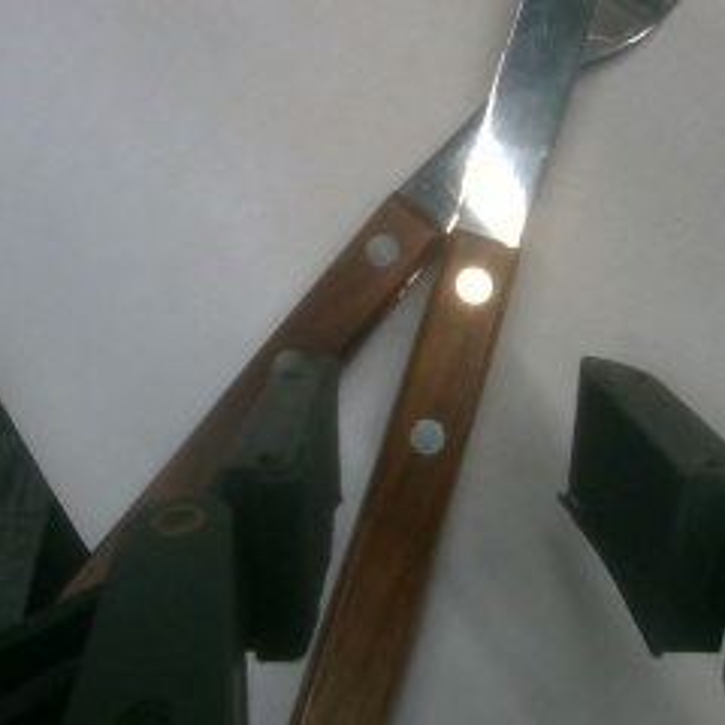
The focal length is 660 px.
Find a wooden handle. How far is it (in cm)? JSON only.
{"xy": [370, 620], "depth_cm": 11.3}
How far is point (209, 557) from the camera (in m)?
0.063
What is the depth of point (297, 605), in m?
0.074
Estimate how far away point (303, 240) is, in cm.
13.0
